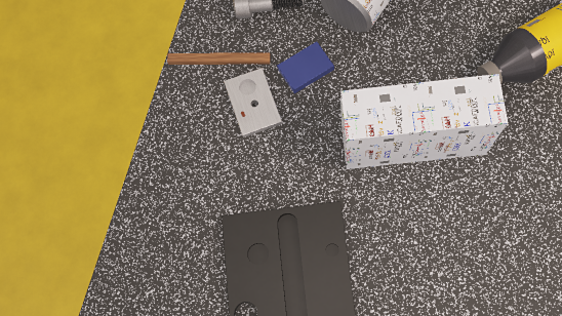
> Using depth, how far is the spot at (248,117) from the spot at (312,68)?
~10 centimetres
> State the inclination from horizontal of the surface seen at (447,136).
~90 degrees
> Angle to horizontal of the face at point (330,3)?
~90 degrees
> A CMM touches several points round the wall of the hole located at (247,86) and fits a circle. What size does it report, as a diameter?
~2 centimetres
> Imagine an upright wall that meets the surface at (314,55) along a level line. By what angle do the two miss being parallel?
~90 degrees
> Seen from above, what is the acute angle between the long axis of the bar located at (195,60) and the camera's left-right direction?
~2 degrees
